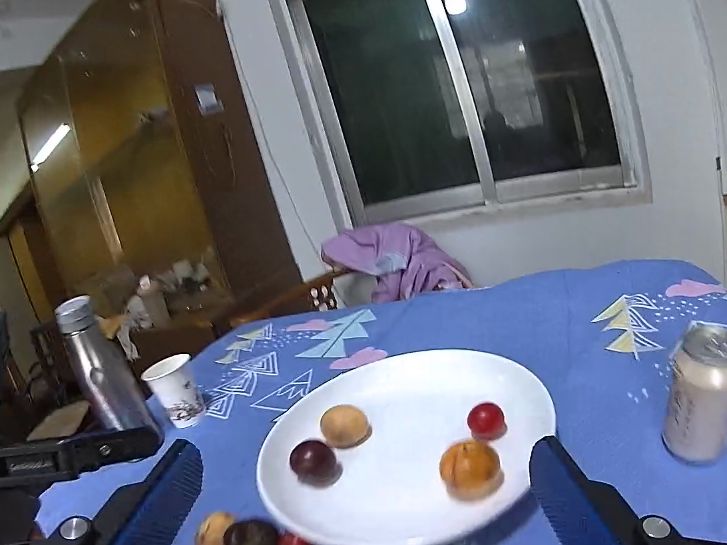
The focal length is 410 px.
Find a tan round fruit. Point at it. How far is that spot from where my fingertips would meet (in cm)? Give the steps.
Where the fingertips would meet: pixel (370, 439), depth ~ 12.9 cm
Tan round fruit: pixel (343, 426), depth ~ 37.1 cm
Ahead = object depth - fingertip depth = 37.1 - 12.9 = 24.2 cm
Right of the fingertips ~ -2.3 cm
Down from the fingertips ~ 5.5 cm
Total distance = sqrt(ahead**2 + right**2 + down**2) = sqrt(24.2**2 + (-2.3)**2 + 5.5**2) = 24.9 cm
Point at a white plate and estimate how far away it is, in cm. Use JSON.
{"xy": [405, 512], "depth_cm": 28.7}
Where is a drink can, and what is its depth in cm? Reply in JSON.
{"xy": [702, 399], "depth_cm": 20.8}
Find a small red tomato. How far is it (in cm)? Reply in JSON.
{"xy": [485, 419], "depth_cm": 32.4}
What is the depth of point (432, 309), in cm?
62.5
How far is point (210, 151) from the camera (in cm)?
123.9
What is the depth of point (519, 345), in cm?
46.5
